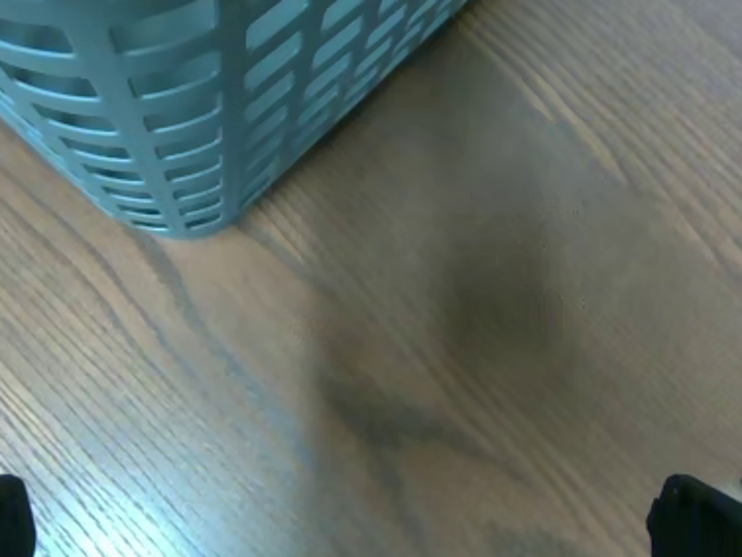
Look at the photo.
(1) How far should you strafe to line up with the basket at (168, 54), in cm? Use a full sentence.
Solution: The TCP must translate sideways to align with the basket at (168, 54), by 4.4 centimeters left.
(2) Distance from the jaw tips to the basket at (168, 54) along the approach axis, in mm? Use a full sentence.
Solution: Ignoring sideways offset, the basket at (168, 54) is ahead of the fingertips along the approach axis by 107 millimeters.
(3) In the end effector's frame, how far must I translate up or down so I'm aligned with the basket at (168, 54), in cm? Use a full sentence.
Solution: For the arm to point straight at the basket at (168, 54), its up/down shift in the gripper's frame is 5.4 centimeters up.
